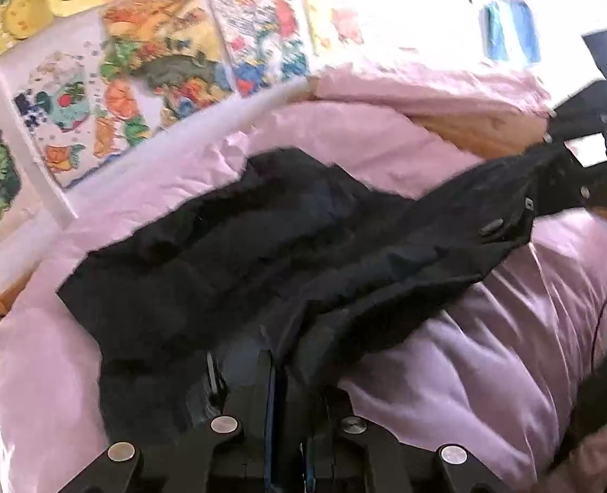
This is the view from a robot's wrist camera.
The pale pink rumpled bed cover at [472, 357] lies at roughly eleven inches from the camera.
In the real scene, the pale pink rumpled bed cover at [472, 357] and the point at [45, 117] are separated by thirty-four inches, point to point.
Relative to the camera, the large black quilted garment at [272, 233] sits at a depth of seventeen inches.
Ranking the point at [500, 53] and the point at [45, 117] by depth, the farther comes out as the point at [500, 53].
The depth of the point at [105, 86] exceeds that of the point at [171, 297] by nine inches.
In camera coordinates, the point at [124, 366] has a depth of thirteen inches.
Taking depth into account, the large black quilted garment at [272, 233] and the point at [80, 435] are thirteen inches apart.
